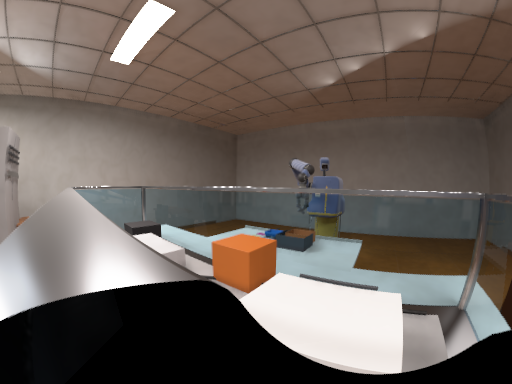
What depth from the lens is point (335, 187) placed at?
2134 mm

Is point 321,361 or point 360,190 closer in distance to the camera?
point 321,361

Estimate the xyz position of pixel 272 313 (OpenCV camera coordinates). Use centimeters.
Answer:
(3.6, 26.5, 37.1)

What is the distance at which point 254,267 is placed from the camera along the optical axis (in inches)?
27.69

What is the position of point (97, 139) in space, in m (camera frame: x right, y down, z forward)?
(-3.681, -1.219, 3.406)

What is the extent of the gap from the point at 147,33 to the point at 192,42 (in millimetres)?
651

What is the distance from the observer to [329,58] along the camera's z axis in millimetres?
2380

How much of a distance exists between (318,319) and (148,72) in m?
3.834

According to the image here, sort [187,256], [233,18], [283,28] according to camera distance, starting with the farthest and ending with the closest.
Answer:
[283,28] > [233,18] > [187,256]

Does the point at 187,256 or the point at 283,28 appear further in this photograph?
the point at 283,28

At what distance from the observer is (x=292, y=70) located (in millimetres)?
2862

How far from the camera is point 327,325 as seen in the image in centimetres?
31.3

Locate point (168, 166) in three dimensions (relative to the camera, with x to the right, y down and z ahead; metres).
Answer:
(-2.462, -0.718, 5.124)

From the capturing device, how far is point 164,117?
16.008ft

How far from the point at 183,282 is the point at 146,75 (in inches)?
154.14

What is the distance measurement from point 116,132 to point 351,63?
5.143 m

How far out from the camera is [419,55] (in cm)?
165.9

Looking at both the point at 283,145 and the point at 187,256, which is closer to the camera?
the point at 187,256

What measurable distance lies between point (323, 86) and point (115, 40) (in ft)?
11.994

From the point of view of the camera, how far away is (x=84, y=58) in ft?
5.489

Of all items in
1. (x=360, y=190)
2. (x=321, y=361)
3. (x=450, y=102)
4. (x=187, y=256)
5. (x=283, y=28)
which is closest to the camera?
(x=321, y=361)

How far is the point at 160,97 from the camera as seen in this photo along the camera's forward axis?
3691 millimetres

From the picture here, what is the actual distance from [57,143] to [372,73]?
6.367 meters
